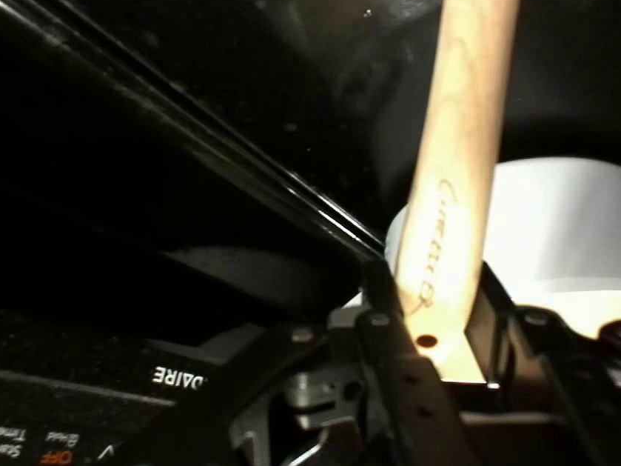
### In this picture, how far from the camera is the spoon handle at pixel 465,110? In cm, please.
14.2 cm or so.

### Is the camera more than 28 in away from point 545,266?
No.

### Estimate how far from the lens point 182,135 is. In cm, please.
About 34.4 cm.

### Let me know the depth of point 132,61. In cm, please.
Maybe 31.0 cm.

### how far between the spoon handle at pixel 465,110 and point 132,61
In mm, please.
It's about 228 mm.

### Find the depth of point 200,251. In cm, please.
35.3 cm, roughly.

